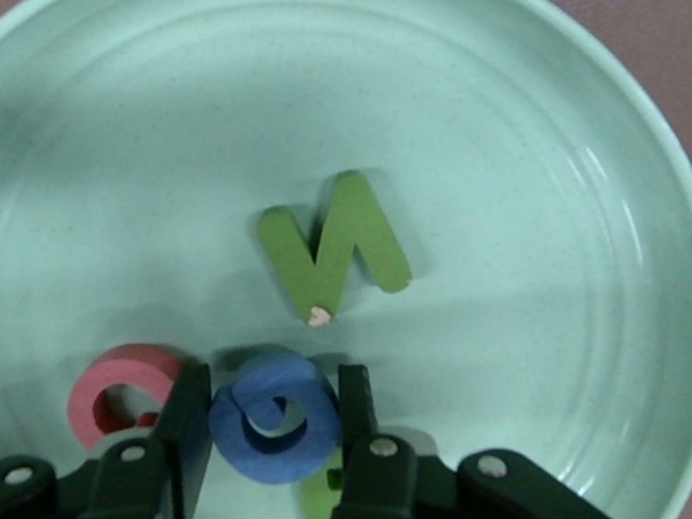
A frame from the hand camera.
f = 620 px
Input: Which way should I push the red round letter at (127, 392) to get it closer to the round blue foam letter at (272, 415): left or right, from the camera's view?
Output: right
Input: If the image's left-right axis were reversed, which side of the red round letter at (127, 392) would the round blue foam letter at (272, 415) be on: left or right?
Output: left
